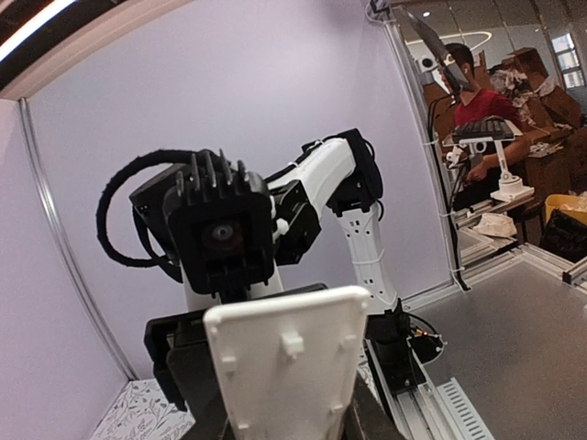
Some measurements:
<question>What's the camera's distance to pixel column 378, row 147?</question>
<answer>Approx. 71.1 cm.</answer>
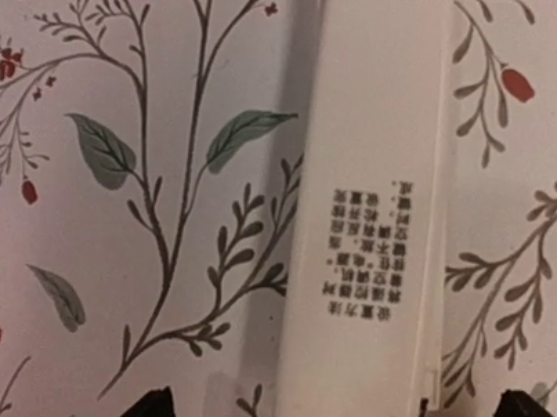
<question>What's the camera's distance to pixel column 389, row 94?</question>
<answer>Approx. 9.1 cm.</answer>
